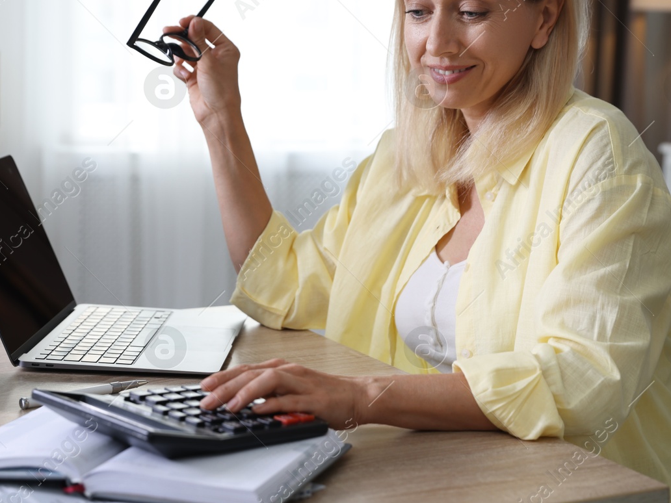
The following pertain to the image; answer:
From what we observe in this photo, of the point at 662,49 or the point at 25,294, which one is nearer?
the point at 25,294

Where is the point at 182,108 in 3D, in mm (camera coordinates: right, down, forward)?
(-551, -513, 3265)

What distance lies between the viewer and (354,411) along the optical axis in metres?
0.89

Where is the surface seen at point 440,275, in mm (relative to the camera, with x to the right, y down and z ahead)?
(147, 34, 1296)

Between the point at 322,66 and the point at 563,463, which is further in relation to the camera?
the point at 322,66

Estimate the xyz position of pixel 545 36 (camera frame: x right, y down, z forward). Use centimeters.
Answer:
(28, -29, 125)

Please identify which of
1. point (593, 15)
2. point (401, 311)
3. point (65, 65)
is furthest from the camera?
point (593, 15)

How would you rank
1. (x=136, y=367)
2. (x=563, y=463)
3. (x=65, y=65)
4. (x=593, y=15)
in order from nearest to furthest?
(x=563, y=463), (x=136, y=367), (x=65, y=65), (x=593, y=15)

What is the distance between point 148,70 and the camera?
10.6 ft

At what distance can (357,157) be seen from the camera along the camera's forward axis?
11.9ft

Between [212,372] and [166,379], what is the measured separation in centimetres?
6

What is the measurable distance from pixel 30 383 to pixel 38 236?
0.29m

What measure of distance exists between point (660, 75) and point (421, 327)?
10.0ft

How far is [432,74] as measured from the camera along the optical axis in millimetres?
1270

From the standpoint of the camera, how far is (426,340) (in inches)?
51.3

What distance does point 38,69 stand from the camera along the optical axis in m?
3.11

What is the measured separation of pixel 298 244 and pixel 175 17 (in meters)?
1.99

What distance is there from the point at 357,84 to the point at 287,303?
7.56 feet

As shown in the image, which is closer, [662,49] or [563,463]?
[563,463]

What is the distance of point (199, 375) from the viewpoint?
1059mm

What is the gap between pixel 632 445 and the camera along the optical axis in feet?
3.59

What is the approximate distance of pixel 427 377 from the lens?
92 centimetres

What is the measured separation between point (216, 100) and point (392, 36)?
290mm
